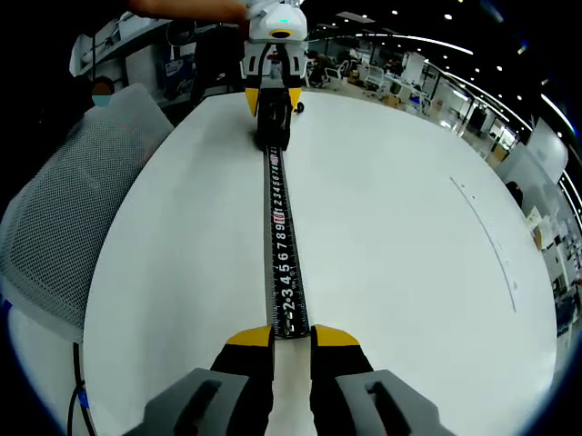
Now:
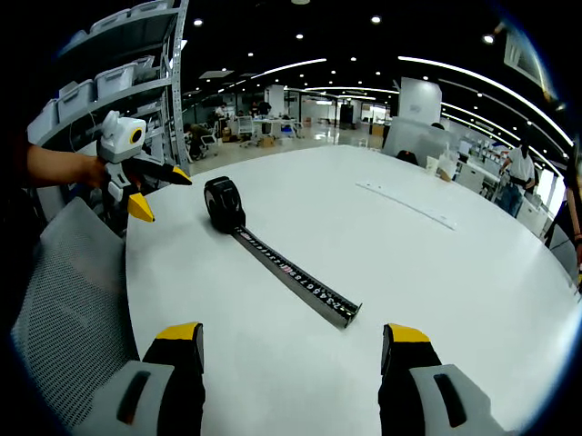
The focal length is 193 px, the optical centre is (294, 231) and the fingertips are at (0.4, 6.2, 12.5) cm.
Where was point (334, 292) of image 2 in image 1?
[300, 286]
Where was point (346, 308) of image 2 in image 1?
[295, 319]
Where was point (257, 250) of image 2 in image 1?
[270, 179]
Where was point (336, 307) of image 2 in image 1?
[286, 307]
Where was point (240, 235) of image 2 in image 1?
[269, 156]
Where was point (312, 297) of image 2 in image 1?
[274, 271]
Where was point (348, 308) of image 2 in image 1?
[297, 322]
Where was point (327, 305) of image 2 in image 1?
[279, 296]
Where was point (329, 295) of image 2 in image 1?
[293, 285]
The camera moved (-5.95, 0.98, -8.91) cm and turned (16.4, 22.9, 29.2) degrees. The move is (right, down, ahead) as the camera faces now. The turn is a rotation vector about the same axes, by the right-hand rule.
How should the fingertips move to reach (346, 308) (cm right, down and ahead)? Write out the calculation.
In image 1: (295, 319)
Lens distortion: small
Corrected for the turn = (295, 319) rotated by (-16.4, -22.9, -29.2) degrees = (281, 407)
Disparity in y = 407 - 308 = 99 px
Pixels from centre = 407 - 231 = 176 px
Depth = (focal length × move down - pixels from centre × move ahead) / disparity = (193 × 0.98 - 176 × (-8.91)) / 99 = (189.14 - (-1568.16)) / 99 = 1757.3 / 99 = 17.8 cm
Right of the camera ≈ 5.2 cm
Down from the camera ≈ 7.7 cm
Offset = (right, down, depth) - fingertips = (5.2, 7.7, 17.8) - (0.4, 6.2, 12.5) = (4.8, 1.5, 5.3) cm
Between the fingers? no
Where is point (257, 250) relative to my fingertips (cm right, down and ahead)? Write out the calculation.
In image 1: (270, 179)
Lens distortion: small
Corrected for the turn = (270, 179) rotated by (-16.4, -22.9, -29.2) degrees = (175, 272)
Disparity in x = 175 - 257 = -82 px
Pixels from centre = 175 - 294 = -119 px
Depth = (focal length × move right - pixels from centre × move ahead) / disparity = (193 × (-5.95) - (-119) × (-8.91)) / (-82) = (-1148.35 - 1060.29) / (-82) = -2208.64 / (-82) = 26.9 cm
Right of the camera = (x - centre x) × depth / focal length = (257 - 294) × 26.9 / 193 = -5.2 cm
Down from the camera = (y - centre y) × depth / focal length = (250 - 231) × 26.9 / 193 = 2.6 cm
Offset = (right, down, depth) - fingertips = (-5.2, 2.6, 26.9) - (0.4, 6.2, 12.5) = (-5.6, -3.6, 14.4) cm
Between the fingers? no
